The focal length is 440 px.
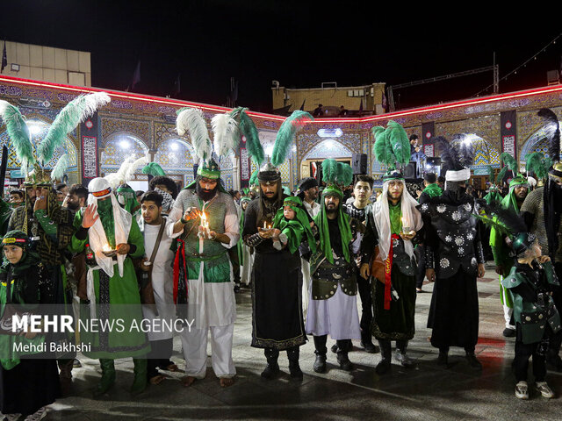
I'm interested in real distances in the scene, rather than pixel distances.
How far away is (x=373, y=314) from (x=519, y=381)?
3.81ft

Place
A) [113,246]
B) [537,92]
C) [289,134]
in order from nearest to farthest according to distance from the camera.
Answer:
[113,246] → [289,134] → [537,92]

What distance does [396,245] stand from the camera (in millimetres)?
3672

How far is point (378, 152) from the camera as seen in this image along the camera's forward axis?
16.3 feet

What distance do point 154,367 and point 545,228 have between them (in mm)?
3462

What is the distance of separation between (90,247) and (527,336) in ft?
10.4

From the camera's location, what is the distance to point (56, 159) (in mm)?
14790

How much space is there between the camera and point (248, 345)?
14.6 ft

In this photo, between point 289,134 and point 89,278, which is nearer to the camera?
point 89,278

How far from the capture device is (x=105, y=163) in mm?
16115

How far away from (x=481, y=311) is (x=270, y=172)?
3.59m

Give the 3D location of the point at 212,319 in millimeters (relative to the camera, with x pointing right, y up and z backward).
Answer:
(-522, -840, -3427)

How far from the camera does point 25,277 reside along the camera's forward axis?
294 centimetres

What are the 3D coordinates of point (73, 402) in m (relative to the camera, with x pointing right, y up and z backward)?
(-1.48, -1.37, -3.22)

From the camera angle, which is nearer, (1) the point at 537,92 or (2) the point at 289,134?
(2) the point at 289,134

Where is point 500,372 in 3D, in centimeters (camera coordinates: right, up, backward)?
(177, -130, -350)

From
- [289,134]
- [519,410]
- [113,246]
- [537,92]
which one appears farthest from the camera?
[537,92]

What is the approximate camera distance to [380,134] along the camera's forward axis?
16.9ft

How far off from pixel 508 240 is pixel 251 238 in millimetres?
2019

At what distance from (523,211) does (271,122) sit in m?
15.1

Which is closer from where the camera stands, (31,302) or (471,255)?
(31,302)

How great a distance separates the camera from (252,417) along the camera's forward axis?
287cm

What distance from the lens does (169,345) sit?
3.74 metres
